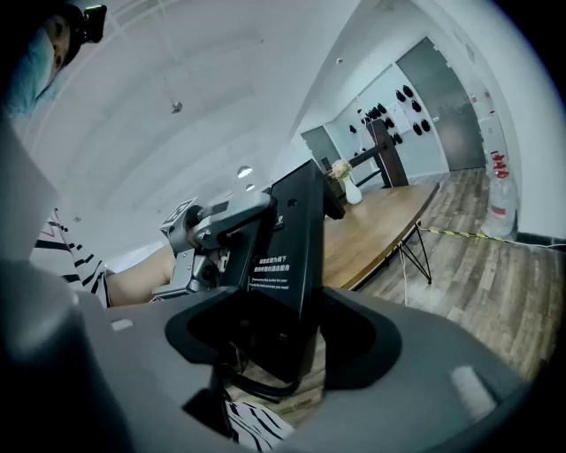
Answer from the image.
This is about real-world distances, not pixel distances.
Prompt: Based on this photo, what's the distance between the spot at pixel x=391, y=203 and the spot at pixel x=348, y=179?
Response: Roughly 392 millimeters

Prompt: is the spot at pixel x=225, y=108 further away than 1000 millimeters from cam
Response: Yep

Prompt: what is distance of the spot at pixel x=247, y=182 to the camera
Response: Roughly 5130 millimeters

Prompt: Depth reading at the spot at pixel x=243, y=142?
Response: Roughly 4019 millimeters

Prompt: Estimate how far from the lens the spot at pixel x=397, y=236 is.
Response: Roughly 412 millimeters

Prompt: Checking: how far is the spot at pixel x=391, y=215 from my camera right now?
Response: Roughly 553 millimeters

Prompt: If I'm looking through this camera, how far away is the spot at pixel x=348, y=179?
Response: Roughly 941 millimeters

